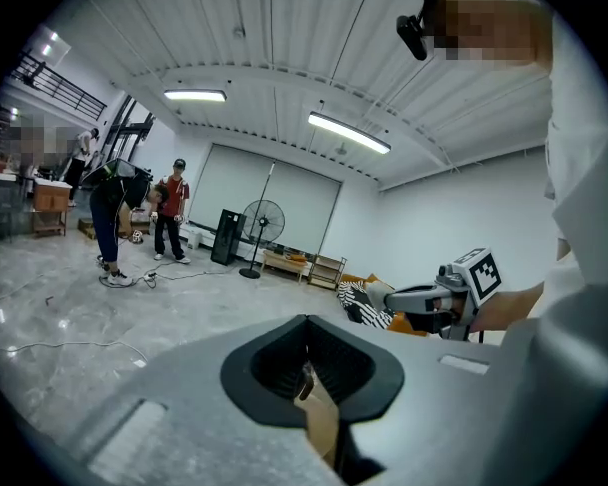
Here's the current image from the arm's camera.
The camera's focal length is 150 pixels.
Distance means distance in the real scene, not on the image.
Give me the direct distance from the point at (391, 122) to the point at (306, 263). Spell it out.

three hundred centimetres

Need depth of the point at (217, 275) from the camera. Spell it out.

two hundred thirty centimetres

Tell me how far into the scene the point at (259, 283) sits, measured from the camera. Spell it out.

two hundred sixty-two centimetres

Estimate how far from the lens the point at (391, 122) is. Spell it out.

one hundred forty-nine centimetres

